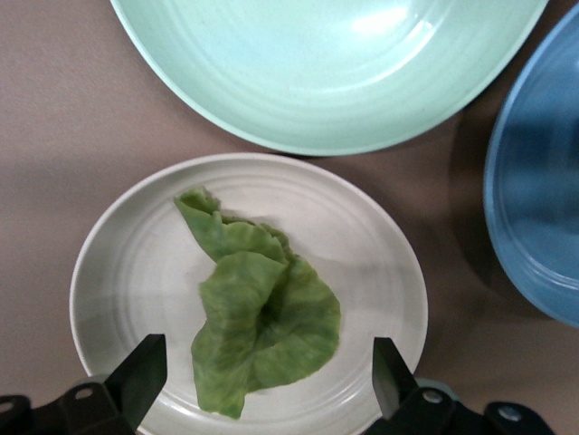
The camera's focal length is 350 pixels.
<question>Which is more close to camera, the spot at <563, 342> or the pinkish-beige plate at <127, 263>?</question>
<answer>pinkish-beige plate at <127, 263></answer>
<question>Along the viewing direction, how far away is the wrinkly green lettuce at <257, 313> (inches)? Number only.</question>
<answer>7.4</answer>
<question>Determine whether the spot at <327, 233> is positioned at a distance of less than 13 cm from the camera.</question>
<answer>No.</answer>
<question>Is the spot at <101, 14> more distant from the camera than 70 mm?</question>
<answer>Yes.</answer>
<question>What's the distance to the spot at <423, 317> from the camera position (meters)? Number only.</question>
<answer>0.191</answer>
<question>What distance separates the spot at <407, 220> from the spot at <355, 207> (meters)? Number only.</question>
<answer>0.041</answer>
